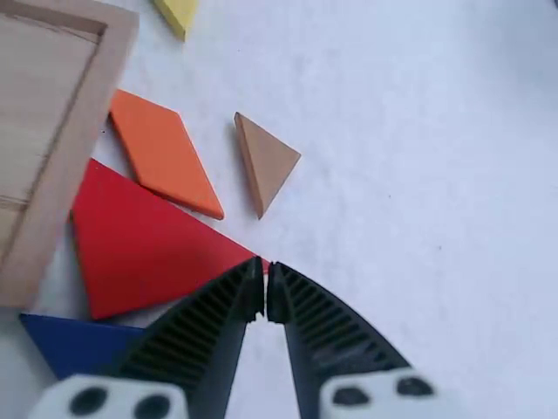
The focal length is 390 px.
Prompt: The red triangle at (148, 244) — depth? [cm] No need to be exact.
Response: About 14 cm

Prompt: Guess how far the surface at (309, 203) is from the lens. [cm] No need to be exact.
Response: About 17 cm

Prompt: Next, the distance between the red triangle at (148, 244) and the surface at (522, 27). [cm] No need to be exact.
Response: About 24 cm

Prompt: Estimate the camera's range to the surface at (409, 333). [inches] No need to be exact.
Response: About 6 in

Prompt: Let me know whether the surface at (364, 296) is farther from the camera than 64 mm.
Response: Yes

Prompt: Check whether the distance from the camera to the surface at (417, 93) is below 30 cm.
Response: Yes

